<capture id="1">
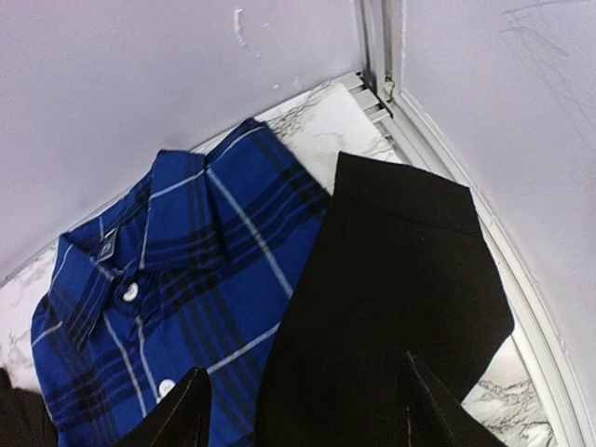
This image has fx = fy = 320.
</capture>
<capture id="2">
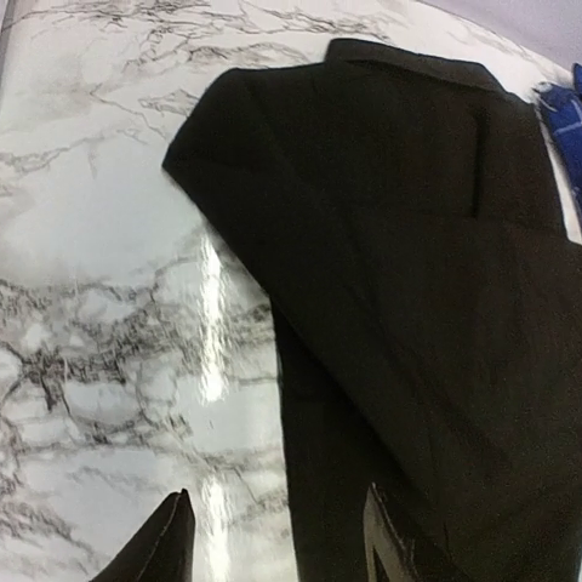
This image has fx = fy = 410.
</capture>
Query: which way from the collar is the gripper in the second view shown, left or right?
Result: left
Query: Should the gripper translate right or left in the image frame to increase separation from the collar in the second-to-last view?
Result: right
